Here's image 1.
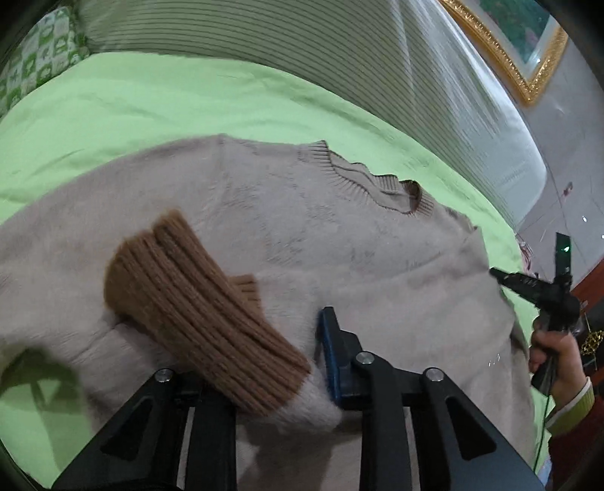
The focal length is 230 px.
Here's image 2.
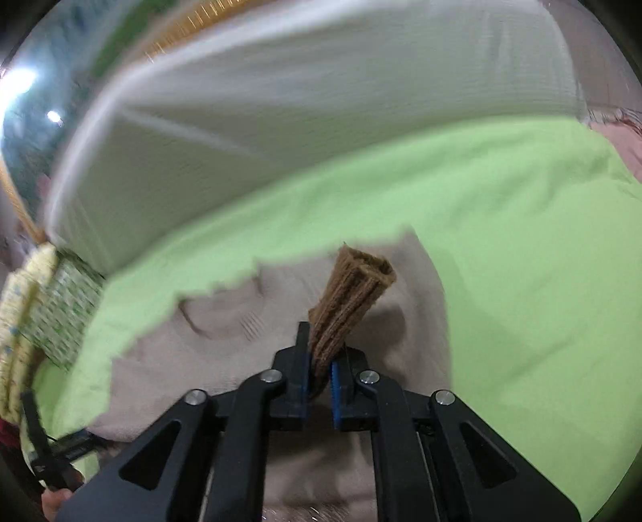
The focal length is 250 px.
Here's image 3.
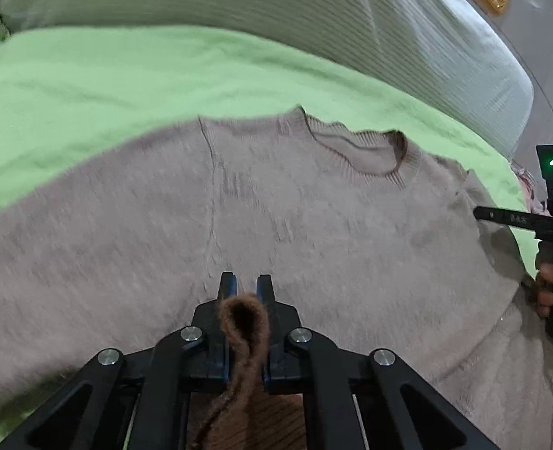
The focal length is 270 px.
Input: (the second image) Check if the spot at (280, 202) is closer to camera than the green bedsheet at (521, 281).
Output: No.
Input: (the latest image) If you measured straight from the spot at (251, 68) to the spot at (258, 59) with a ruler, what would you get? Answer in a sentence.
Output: I'd say 1.6 cm.
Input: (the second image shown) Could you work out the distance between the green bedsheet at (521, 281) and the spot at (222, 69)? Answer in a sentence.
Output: I get 43.8 cm.
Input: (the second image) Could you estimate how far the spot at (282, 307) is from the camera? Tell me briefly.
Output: 23.9 cm, roughly.
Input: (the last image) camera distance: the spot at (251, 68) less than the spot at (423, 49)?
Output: Yes.
